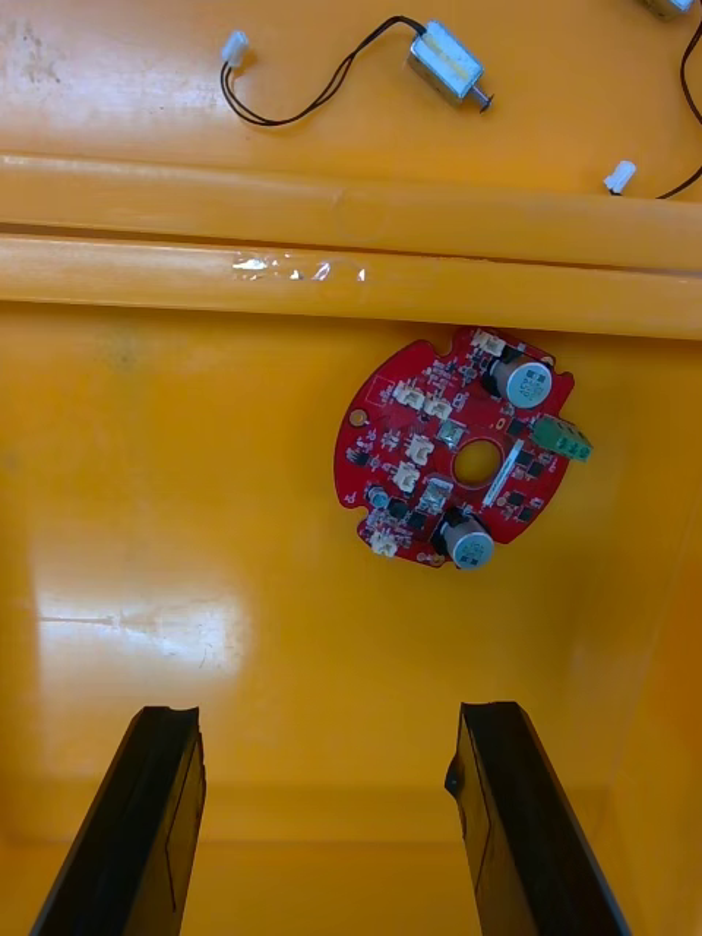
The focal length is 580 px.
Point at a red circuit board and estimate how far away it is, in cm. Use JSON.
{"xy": [372, 443], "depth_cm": 20.0}
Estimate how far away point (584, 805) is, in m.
0.285
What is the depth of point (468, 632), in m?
0.246
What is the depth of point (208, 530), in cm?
22.6
